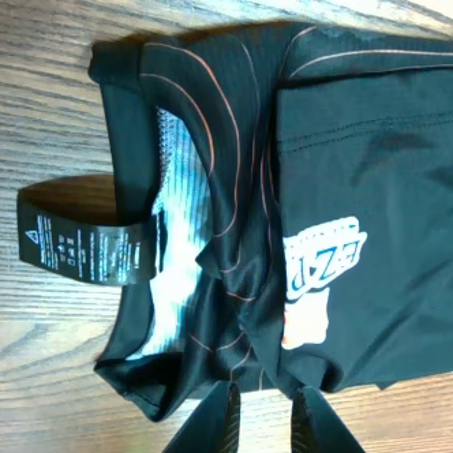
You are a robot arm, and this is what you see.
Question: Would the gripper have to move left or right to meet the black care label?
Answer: left

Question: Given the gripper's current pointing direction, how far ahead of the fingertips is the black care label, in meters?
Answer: 0.071

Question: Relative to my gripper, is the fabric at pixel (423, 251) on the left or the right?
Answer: right

